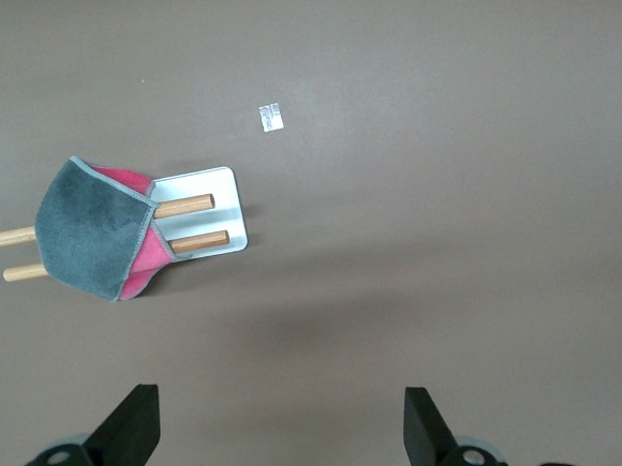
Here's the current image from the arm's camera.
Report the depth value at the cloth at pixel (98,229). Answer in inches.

~15.8 in

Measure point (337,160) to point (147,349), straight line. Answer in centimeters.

~35.2 cm

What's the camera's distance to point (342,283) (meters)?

~0.535 m

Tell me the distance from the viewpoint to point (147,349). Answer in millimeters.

~549 mm

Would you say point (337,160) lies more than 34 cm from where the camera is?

yes

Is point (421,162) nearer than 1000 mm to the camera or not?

yes

